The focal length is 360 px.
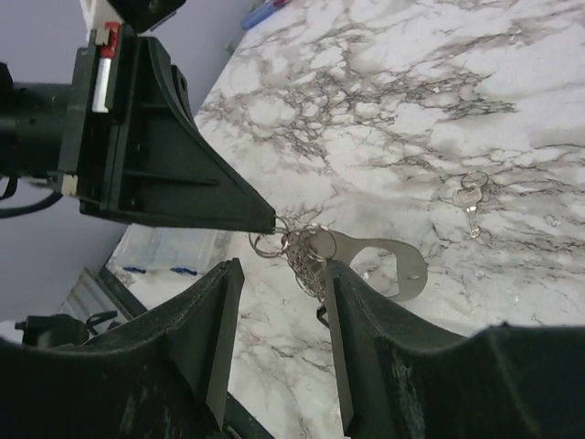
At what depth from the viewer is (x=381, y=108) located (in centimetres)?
43.2

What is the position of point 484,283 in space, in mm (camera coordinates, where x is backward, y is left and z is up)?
(-289, -154, -50)

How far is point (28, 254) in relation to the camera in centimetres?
61.5

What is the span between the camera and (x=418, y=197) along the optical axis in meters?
0.355

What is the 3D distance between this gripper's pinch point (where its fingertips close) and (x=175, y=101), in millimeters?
112

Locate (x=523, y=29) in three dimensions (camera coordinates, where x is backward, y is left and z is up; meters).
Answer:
(-0.367, -0.237, 0.200)

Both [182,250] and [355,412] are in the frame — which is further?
[182,250]

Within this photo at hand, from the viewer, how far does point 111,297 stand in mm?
599

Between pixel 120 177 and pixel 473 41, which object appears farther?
pixel 473 41

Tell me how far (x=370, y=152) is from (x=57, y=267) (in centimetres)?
59.9

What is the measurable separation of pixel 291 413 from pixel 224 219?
0.767 feet

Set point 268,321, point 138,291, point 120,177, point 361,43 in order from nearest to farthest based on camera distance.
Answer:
point 120,177 < point 268,321 < point 361,43 < point 138,291

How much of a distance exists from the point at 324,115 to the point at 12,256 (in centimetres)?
56.8

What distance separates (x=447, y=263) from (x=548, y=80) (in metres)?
0.197

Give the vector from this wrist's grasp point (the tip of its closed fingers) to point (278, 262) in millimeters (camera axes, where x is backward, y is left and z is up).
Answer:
(-271, 14, -27)

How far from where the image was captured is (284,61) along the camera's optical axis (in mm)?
597

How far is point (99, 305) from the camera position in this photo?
24.00 inches

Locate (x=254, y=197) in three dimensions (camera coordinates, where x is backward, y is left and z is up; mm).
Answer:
(-195, 22, 14)

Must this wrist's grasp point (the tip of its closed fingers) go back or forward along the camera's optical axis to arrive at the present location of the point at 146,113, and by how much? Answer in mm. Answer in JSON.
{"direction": "forward", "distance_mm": 46}

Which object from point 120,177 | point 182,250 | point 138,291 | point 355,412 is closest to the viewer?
point 355,412

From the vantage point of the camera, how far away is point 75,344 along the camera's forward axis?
1.329 ft

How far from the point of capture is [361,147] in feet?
1.392

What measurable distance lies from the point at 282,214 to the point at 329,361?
18.8 cm

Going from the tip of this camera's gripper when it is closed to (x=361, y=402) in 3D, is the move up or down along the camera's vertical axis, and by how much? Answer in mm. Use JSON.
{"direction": "down", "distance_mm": 21}

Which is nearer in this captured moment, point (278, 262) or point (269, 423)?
point (269, 423)

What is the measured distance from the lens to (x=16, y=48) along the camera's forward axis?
536 millimetres

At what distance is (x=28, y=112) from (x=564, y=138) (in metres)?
0.386
